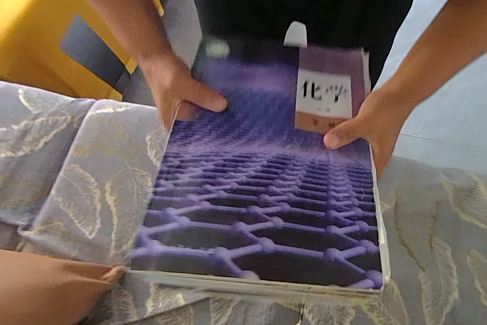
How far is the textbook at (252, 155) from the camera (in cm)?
31.4
